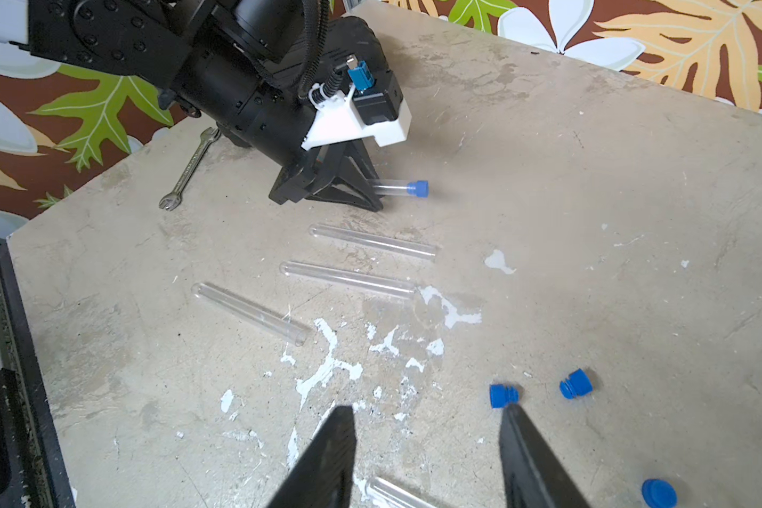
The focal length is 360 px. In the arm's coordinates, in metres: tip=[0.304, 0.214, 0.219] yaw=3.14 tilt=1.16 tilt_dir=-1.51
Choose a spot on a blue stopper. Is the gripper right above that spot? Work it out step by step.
Blue stopper: pixel (659, 494)
Where the gripper would land: (470, 497)
Gap right in the image ≈ 0.119 m
Gap up in the image ≈ 0.000 m
Image right, in the arm's axes = (cos(yaw), sin(yaw)) = (cos(3.14), sin(3.14)) = (-1.000, 0.002)
Image up, in the arm's axes = (-sin(yaw), cos(yaw)) = (-0.002, -1.000)
Move = gap right × image right + gap up × image up = 0.119 × (-1.000, 0.002) + 0.000 × (-0.002, -1.000) = (-0.119, 0.000) m
Target = tip + move = (0.304, 0.214) + (-0.119, 0.000) = (0.185, 0.214) m
Distance to move = √((-0.119)² + 0.000²) = 0.119 m
Lined up (within 0.02 m)? 0.119 ≥ 0.02, so no
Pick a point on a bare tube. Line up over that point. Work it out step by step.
Bare tube: pixel (219, 296)
Where the gripper would land: (470, 497)
Gap right in the image ≈ -0.254 m
Gap up in the image ≈ 0.163 m
Image right, in the arm's axes = (cos(yaw), sin(yaw)) = (cos(3.14), sin(3.14)) = (-1.000, 0.002)
Image up, in the arm's axes = (-sin(yaw), cos(yaw)) = (-0.002, -1.000)
Move = gap right × image right + gap up × image up = -0.254 × (-1.000, 0.002) + 0.163 × (-0.002, -1.000) = (0.254, -0.164) m
Target = tip + move = (0.304, 0.214) + (0.254, -0.164) = (0.558, 0.050) m
Distance to move = √(0.254² + (-0.164)²) = 0.302 m
Lined up before the move (within 0.02 m)? 0.302 ≥ 0.02, so no
